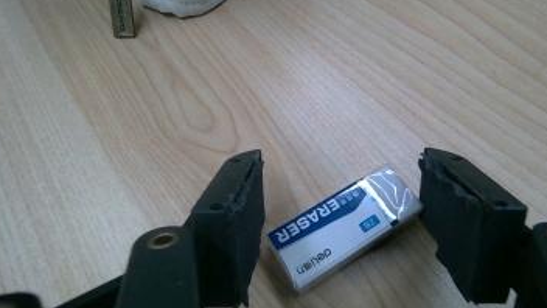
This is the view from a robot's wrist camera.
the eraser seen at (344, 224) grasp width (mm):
18
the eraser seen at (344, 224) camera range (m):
0.094
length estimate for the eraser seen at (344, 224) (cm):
4.2
